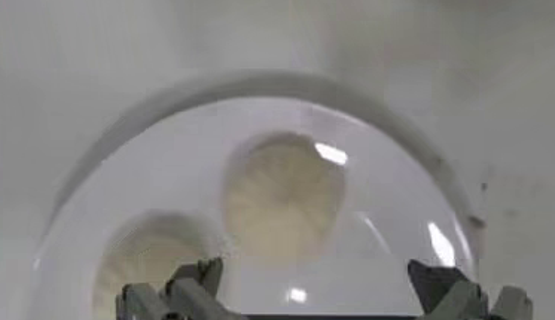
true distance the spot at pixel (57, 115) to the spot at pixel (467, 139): 30.4 cm
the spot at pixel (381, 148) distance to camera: 34.8 cm
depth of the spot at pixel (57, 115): 34.3 cm
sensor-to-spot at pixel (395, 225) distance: 35.6 cm
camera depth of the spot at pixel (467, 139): 37.5 cm
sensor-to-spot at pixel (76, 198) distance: 31.6 cm
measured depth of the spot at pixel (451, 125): 37.4 cm
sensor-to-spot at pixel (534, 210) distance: 37.9 cm
